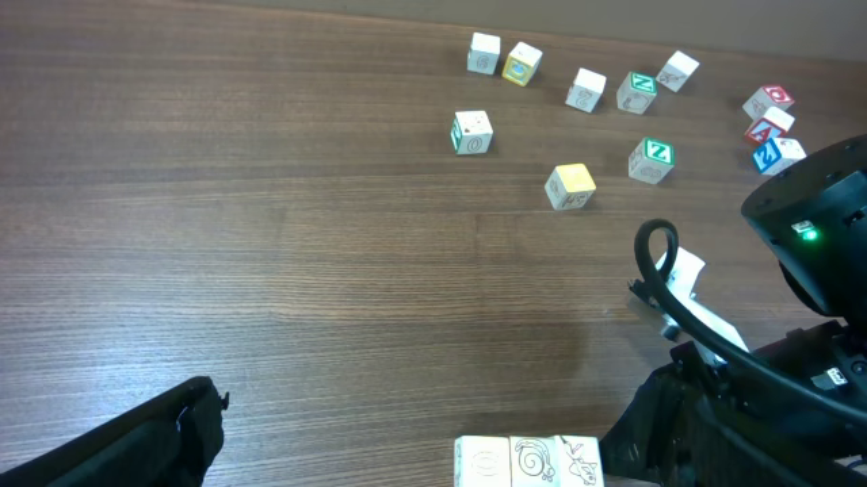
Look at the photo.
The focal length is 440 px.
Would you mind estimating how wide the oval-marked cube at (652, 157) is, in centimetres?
4.0
